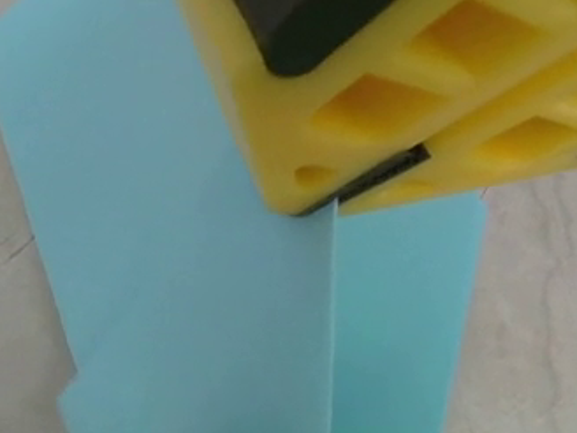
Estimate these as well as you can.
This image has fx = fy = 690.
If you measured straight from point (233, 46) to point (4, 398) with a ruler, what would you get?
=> About 115 mm apart.
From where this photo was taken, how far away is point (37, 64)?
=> Its depth is about 178 mm.
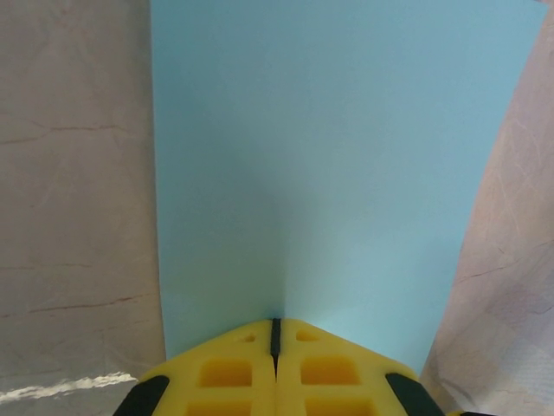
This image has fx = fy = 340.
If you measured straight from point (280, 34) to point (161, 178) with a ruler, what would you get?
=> About 34 mm apart.
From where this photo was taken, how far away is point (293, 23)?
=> Its depth is about 62 mm.
